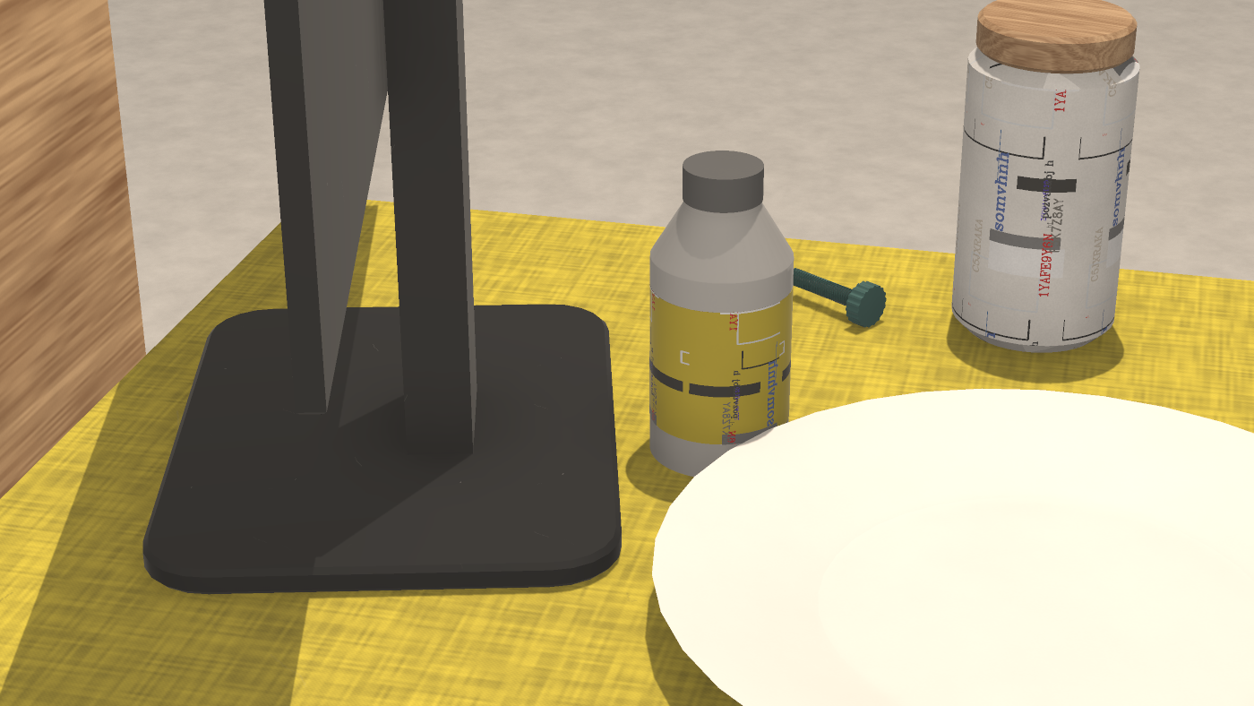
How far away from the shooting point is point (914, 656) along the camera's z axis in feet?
2.392

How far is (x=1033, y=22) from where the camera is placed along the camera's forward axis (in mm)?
900

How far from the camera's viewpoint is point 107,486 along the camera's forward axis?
842 mm

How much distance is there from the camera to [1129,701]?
705 mm

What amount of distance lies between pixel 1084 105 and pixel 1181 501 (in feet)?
0.567

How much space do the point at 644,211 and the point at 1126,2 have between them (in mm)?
1377

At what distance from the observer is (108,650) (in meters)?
0.741

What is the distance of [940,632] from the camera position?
74.1 centimetres

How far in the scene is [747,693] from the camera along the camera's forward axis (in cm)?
68.2

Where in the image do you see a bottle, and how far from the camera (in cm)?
(718,316), 81.5 cm

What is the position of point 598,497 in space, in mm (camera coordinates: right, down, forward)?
(-10, 53, 812)

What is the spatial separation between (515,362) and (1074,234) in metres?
0.236

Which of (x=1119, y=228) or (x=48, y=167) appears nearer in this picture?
(x=1119, y=228)

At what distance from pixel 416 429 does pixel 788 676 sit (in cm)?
20.1

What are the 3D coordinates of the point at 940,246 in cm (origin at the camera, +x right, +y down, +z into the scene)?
(43.9, -14.9, 312.1)

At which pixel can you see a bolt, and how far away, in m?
(855, 299), 0.958 m

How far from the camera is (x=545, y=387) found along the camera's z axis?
89.3 cm

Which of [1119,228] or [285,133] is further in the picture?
[1119,228]

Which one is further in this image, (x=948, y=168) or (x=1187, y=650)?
(x=948, y=168)
